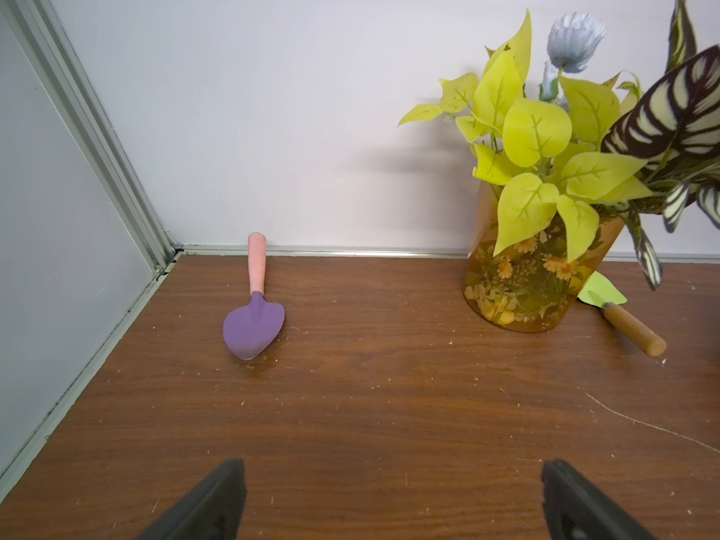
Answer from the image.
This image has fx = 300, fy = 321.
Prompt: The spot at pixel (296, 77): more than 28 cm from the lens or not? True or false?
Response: True

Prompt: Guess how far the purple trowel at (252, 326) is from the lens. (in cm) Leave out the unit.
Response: 38.4

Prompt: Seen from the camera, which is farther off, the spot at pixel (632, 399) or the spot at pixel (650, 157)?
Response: spot at pixel (632, 399)

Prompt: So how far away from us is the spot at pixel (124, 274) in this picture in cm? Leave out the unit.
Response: 47.1

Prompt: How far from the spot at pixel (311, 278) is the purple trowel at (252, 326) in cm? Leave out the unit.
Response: 11.3

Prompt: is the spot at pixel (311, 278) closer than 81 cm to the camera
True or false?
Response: True

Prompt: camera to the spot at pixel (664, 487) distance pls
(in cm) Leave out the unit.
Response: 23.2

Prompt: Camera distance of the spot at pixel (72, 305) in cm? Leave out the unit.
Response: 39.7

